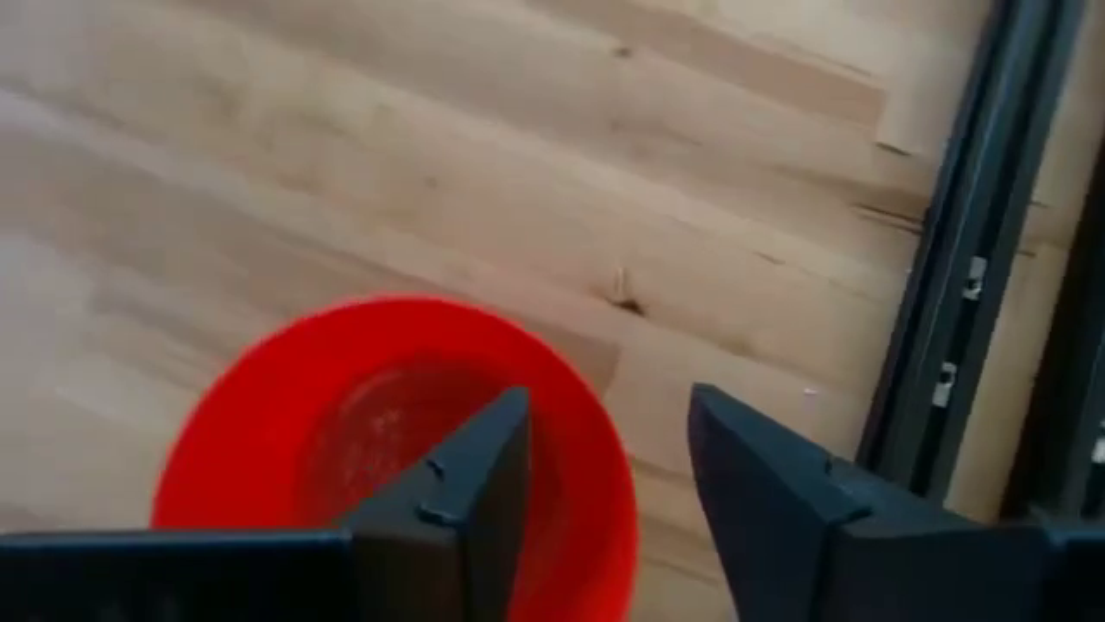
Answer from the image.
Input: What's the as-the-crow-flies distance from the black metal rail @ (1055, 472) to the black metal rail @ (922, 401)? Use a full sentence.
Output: The 3D distance between the black metal rail @ (1055, 472) and the black metal rail @ (922, 401) comes to 4.8 cm.
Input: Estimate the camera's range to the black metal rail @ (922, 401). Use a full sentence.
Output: From the viewpoint of this photo, the black metal rail @ (922, 401) is 18.4 cm away.
